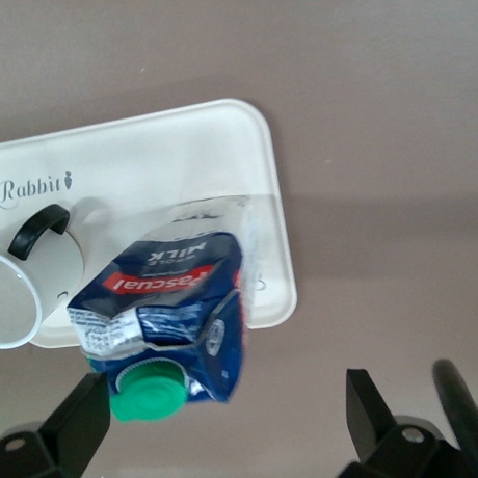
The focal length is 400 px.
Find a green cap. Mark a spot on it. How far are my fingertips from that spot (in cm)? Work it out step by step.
Where the fingertips would meet: at (227, 376), depth ≈ 16.4 cm
Green cap: at (153, 390), depth ≈ 15.7 cm
Forward = object depth − fingertip depth = 15.7 − 16.4 = -0.7 cm
Right of the fingertips ≈ -2.9 cm
Down from the fingertips ≈ 0.3 cm
Straight-line distance = √(forward² + right² + down²) = √((-0.7)² + (-2.9)² + 0.3²) = 3.0 cm
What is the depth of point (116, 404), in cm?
15.7
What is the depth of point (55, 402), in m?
0.483
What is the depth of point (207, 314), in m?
0.175
